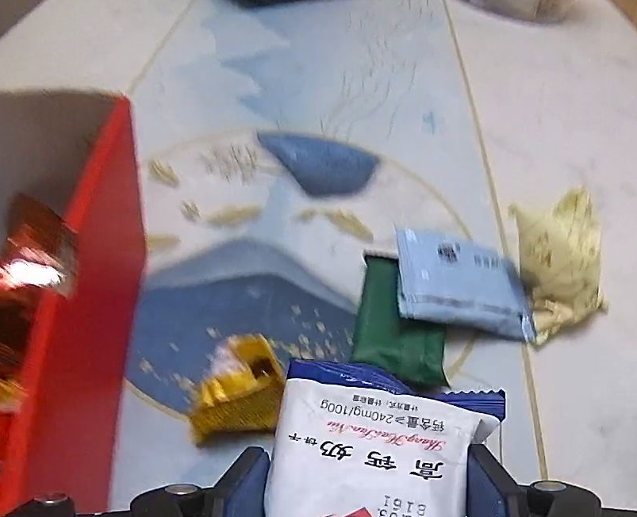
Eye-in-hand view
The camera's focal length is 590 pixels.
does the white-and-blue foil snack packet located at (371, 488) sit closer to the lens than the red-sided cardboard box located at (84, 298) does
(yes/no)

Yes

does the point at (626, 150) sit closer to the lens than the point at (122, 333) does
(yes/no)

No

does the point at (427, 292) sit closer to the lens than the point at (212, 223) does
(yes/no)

Yes

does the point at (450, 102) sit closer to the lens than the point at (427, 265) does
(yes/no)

No

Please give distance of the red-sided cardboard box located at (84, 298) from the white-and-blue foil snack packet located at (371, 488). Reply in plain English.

About 13 cm.

